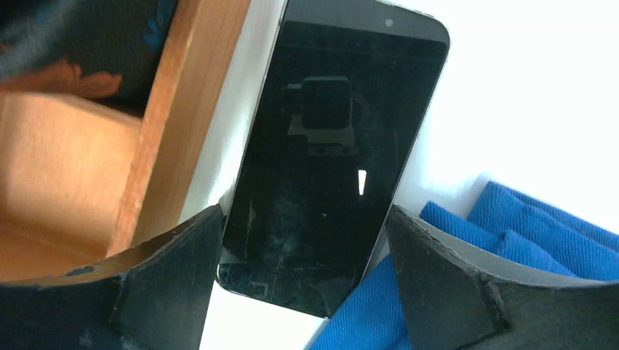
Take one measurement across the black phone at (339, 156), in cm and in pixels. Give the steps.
True size ≈ 6.7 cm
Opposite edges: (250, 131), (401, 174)
Apparent size = √((401 - 250)² + (174 - 131)²) = 157 px
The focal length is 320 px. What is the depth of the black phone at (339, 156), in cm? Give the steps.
Depth = focal length × true size / apparent size = 320 × 6.7 / 157 = 13.7 cm
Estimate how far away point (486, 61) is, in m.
0.14
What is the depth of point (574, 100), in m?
0.14
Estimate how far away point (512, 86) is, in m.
0.14
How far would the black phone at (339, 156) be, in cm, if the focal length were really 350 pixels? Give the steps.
Depth = focal length × true size / apparent size = 350 × 6.7 / 157 = 14.9 cm
